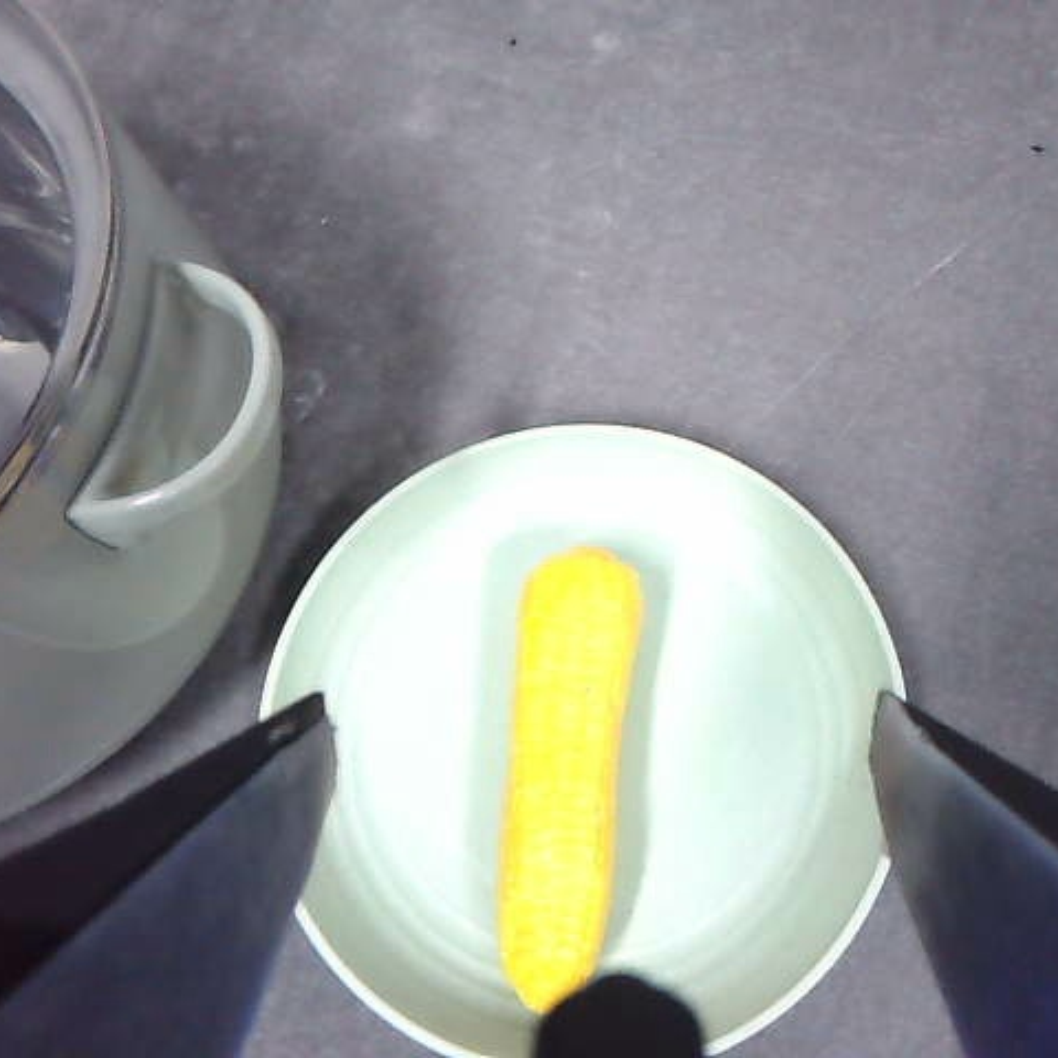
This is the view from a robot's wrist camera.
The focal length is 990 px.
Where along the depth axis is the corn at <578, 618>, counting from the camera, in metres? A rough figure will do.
0.31 metres

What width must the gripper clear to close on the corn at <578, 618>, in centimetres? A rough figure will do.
3 centimetres

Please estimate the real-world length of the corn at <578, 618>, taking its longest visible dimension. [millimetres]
135 millimetres

